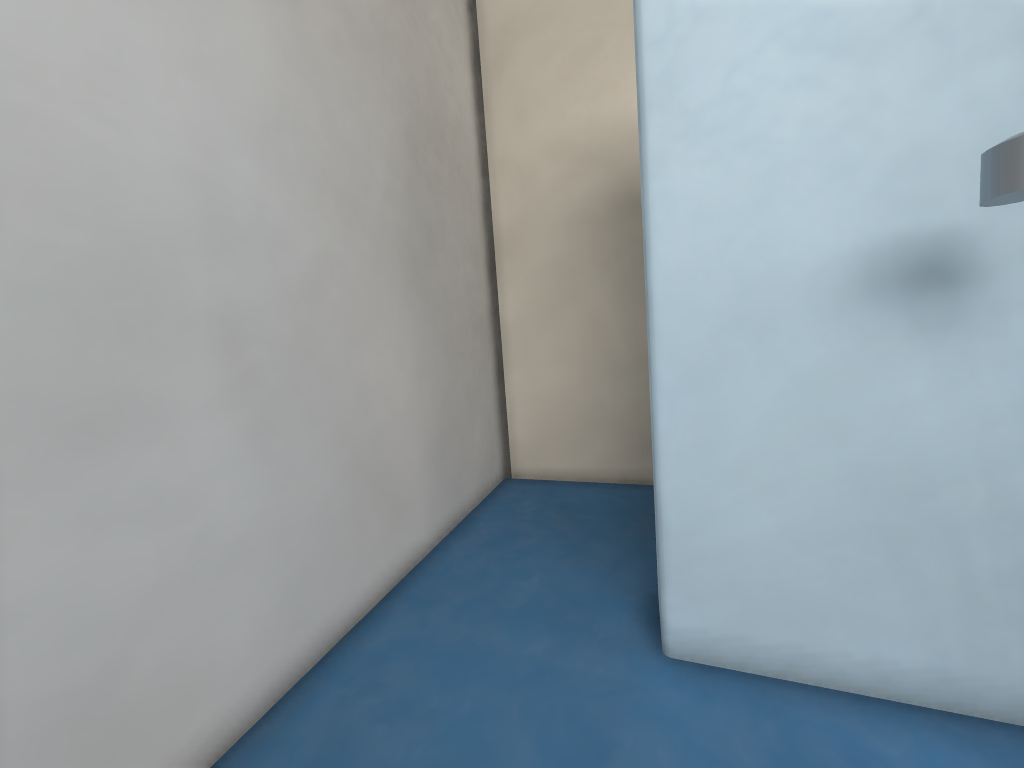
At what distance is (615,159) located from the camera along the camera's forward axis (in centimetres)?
77.3

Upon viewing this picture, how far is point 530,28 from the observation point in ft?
2.635

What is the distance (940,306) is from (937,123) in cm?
13.1

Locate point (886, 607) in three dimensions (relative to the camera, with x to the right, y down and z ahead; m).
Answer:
(0.309, 0.184, 0.301)

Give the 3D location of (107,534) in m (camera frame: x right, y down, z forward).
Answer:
(-0.272, 0.101, 0.245)

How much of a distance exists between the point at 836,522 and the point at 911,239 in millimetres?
229

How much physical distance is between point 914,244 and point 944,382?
0.106 metres

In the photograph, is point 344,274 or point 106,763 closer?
point 106,763

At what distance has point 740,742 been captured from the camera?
0.283 metres

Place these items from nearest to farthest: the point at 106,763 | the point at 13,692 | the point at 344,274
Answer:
the point at 13,692
the point at 106,763
the point at 344,274

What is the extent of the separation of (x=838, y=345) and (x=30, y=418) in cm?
55.7

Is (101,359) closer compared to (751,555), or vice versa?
(101,359)

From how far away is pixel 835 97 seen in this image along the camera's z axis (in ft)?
0.916

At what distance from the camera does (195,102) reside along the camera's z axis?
0.306 m

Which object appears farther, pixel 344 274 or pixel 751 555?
pixel 344 274

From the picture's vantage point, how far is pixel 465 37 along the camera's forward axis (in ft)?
2.697

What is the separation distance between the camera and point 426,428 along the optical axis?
1.998 ft

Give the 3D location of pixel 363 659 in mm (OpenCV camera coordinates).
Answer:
(-159, 294, 390)

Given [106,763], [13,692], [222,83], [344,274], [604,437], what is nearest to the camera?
[13,692]

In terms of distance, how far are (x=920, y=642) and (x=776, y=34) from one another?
1.642 feet

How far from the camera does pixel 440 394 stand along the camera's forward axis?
65.6 cm

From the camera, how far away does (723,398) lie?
1.067 ft

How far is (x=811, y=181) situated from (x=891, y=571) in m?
0.322
